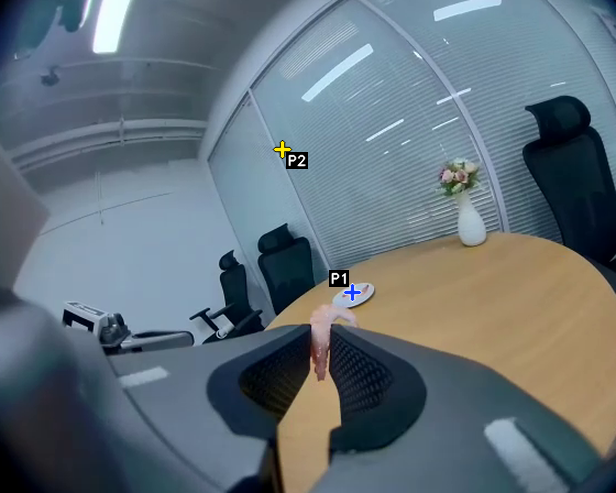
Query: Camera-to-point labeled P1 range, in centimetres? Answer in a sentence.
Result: Seen from the camera, the point labeled P1 lies at a depth of 57.7 cm.
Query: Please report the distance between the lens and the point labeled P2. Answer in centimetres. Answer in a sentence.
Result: The depth of the point labeled P2 is 110.2 cm.
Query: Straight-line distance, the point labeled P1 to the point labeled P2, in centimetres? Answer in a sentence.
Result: In the real scene, the point labeled P1 and the point labeled P2 are separated by 107.9 cm, point to point.
